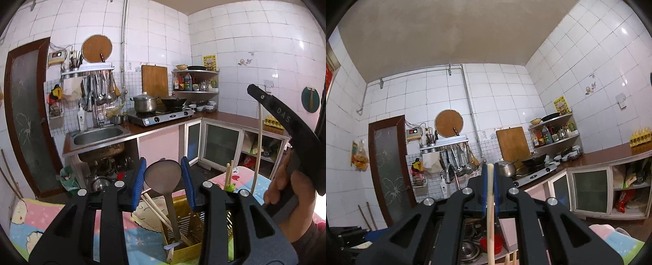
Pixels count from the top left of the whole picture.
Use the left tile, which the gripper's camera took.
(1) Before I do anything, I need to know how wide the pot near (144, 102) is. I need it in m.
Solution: about 0.232 metres
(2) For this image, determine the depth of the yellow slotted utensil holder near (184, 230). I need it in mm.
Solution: about 216 millimetres
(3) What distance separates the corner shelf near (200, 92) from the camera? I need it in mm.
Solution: about 1698 millimetres
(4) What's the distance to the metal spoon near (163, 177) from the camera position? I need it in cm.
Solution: about 10.6 centimetres
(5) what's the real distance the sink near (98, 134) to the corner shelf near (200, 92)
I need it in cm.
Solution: about 143.3 centimetres
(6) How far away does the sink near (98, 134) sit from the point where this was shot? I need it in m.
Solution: about 1.018 metres
